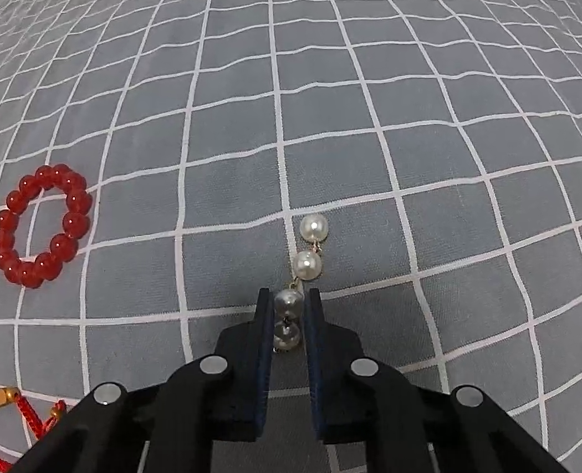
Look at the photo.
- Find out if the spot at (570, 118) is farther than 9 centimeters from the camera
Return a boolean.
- True
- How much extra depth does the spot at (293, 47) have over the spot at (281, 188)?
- Approx. 4.1 centimeters
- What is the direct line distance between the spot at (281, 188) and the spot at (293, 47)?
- Approx. 10.6 centimeters
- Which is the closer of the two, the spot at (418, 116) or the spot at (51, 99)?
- The spot at (418, 116)
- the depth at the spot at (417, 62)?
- Approx. 18.2 centimeters
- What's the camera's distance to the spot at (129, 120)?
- Approx. 17.6 centimeters
